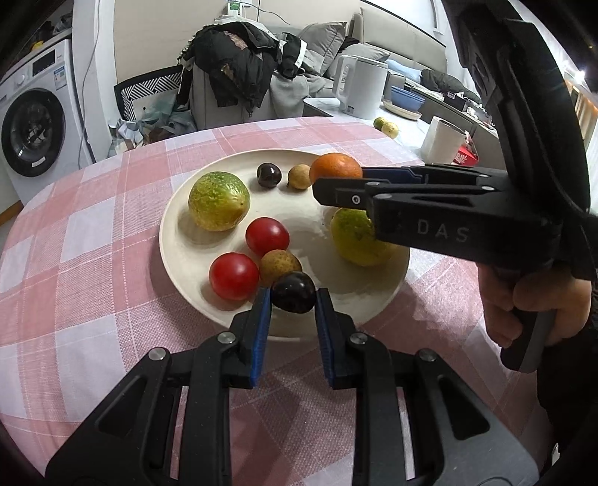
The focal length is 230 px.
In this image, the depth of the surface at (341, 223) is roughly 0.161 metres.
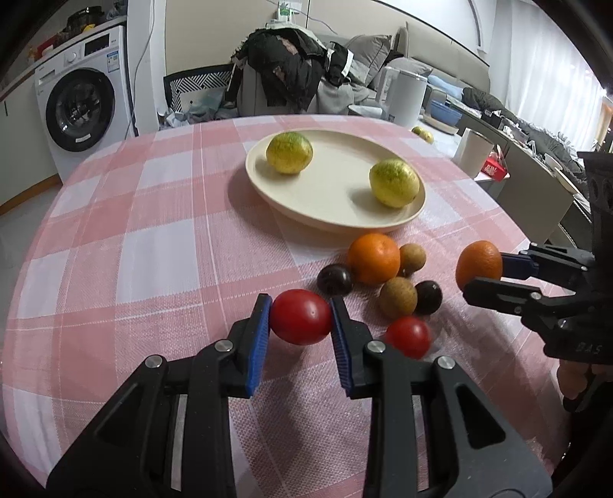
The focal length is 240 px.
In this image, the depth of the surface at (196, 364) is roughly 0.065 metres.
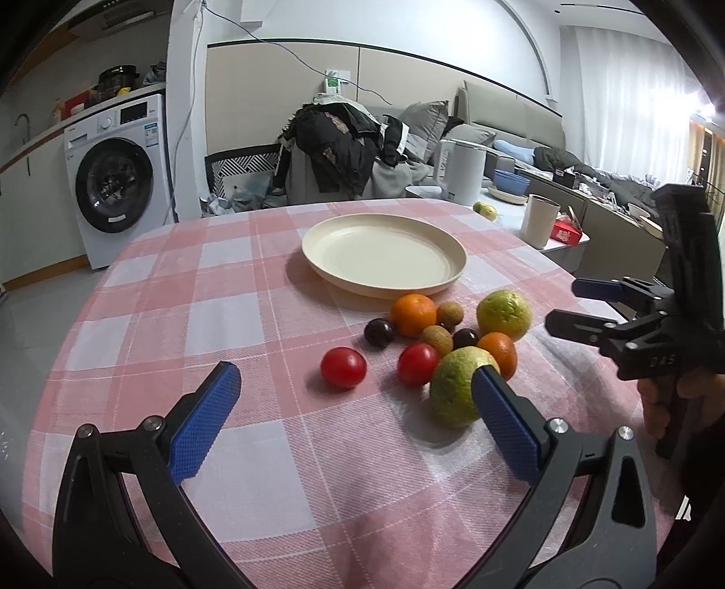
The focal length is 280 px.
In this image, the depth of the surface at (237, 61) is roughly 1.303 metres.
